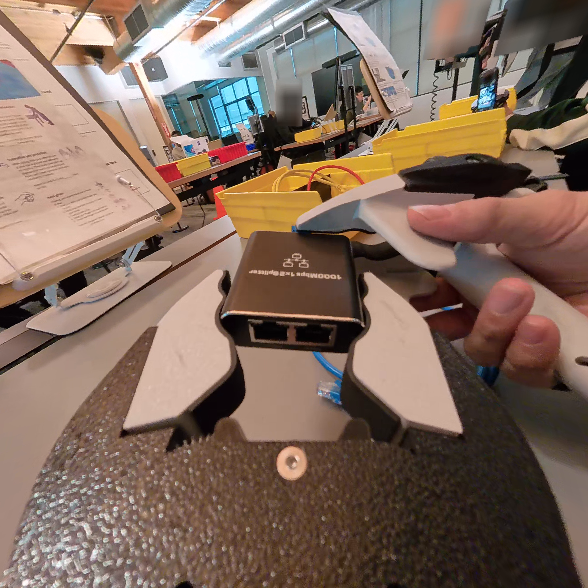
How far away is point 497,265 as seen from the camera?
0.120m

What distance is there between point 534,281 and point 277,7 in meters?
7.176

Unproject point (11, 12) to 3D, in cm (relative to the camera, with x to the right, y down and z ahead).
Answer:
(-432.3, -430.5, 377.5)

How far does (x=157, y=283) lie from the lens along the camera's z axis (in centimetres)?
46.6

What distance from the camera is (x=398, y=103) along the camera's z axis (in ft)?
3.385

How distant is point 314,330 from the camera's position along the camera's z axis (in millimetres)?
92

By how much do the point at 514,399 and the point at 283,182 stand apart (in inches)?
23.49

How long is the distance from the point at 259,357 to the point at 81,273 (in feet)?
6.475

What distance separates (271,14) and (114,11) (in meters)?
2.803

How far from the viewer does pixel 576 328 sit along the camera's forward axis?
0.100 m

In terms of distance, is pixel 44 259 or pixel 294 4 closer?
pixel 44 259

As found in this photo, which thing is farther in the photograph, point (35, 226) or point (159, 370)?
point (35, 226)

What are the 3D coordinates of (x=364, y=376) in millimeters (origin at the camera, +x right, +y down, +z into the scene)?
(20, 24, 71)

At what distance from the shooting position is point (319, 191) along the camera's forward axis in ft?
1.743

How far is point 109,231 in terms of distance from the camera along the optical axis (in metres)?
0.380

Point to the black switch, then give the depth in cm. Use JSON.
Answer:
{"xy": [294, 277], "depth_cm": 10.3}

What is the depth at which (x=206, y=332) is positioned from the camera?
3.37 inches

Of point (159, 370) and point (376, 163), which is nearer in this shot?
point (159, 370)
